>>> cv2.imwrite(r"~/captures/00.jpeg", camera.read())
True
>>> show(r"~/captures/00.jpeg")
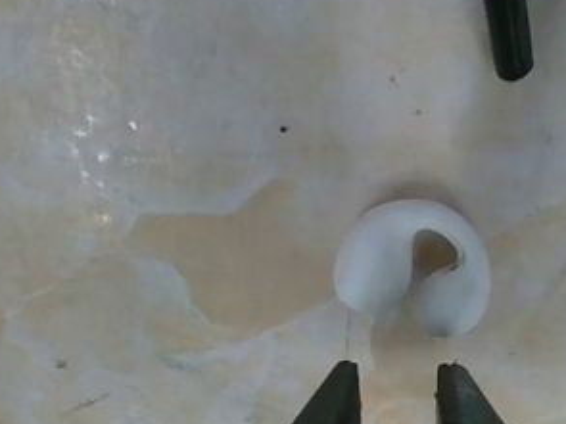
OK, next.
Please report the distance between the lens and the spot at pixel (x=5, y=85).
0.146 metres
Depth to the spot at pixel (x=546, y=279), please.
0.146 metres
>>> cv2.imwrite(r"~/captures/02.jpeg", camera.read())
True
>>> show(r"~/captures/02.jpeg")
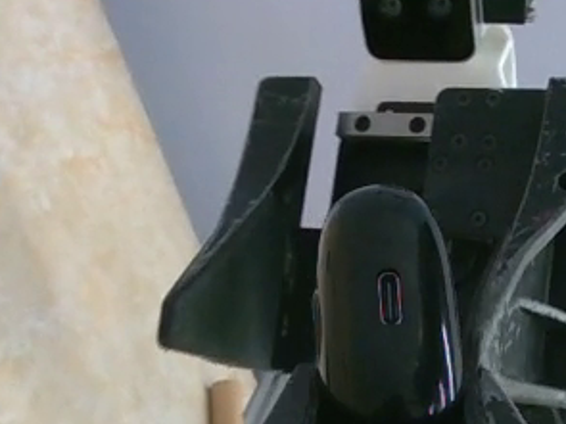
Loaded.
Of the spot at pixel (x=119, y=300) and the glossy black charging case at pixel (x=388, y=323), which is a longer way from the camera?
The spot at pixel (x=119, y=300)
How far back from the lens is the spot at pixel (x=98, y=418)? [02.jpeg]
0.527 metres
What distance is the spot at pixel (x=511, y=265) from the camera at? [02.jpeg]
0.198 metres
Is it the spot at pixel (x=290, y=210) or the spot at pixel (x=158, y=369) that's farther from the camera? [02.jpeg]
The spot at pixel (x=158, y=369)
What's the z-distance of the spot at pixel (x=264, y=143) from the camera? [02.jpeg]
0.278 metres
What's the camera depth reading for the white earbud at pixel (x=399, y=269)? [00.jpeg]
0.147 metres
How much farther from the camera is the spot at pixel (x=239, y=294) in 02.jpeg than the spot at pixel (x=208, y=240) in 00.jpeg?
0.084 metres
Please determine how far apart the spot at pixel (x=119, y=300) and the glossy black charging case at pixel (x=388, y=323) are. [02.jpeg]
0.494 metres
